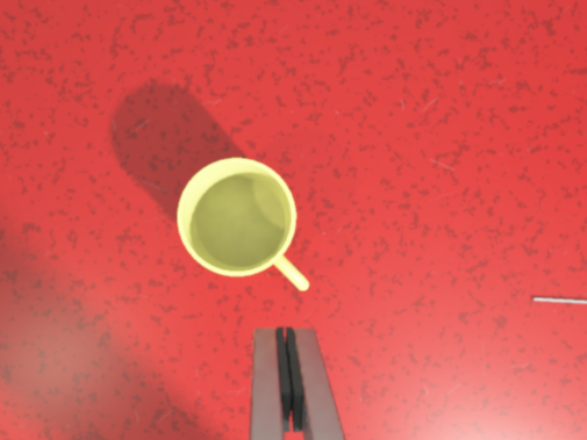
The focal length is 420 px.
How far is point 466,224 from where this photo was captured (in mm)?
419

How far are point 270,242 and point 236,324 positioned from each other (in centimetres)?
8.5

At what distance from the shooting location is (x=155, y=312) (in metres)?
0.389

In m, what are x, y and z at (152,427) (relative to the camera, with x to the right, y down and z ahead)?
(-0.133, 0.196, 0.382)

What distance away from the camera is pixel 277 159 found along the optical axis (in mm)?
407

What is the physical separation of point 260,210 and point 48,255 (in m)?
0.204

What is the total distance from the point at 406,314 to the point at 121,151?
31.2 cm

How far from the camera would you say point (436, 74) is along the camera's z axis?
1.396 ft

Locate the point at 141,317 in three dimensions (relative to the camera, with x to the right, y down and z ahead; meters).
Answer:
(-0.144, 0.092, 0.387)

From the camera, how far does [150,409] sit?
383mm

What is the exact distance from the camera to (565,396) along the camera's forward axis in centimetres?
41.7

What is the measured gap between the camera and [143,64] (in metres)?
0.402

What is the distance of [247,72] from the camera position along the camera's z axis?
410 millimetres
